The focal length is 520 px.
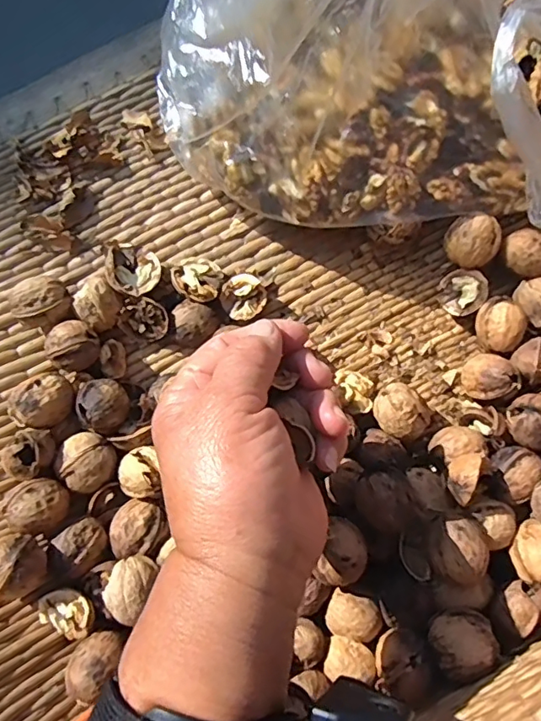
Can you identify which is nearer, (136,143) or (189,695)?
(189,695)

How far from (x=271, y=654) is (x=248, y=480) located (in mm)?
59

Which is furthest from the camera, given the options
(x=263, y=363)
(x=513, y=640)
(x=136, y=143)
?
(x=136, y=143)

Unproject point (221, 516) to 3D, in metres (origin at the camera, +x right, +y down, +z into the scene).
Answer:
(-0.016, 0.052, 0.173)

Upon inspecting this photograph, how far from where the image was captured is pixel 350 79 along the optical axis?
0.328 m

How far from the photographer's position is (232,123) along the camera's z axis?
33.2 cm

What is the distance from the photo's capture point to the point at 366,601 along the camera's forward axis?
29.0cm

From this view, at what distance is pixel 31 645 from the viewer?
27.0 cm

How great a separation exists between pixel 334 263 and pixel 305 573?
8.54 inches

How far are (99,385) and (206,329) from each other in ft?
0.244

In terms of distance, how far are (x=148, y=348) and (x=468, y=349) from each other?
21.3 cm

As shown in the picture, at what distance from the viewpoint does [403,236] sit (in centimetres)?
33.3

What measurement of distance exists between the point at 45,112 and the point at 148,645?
1.153 ft

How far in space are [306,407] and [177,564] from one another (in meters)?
0.093

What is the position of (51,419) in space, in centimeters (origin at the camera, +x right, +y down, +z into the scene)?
(-12.7, 3.4, 30.2)

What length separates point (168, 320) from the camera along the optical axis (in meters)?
0.331

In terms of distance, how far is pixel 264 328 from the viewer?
232 mm

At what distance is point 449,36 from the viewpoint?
319mm

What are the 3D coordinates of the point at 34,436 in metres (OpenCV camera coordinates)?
(-0.132, 0.043, 0.292)

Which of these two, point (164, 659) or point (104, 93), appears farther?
point (104, 93)

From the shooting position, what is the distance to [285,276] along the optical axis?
35.2cm

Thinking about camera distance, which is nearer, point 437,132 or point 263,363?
point 263,363

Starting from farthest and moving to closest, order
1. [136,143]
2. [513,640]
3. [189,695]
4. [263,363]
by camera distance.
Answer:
[136,143] > [513,640] > [263,363] > [189,695]
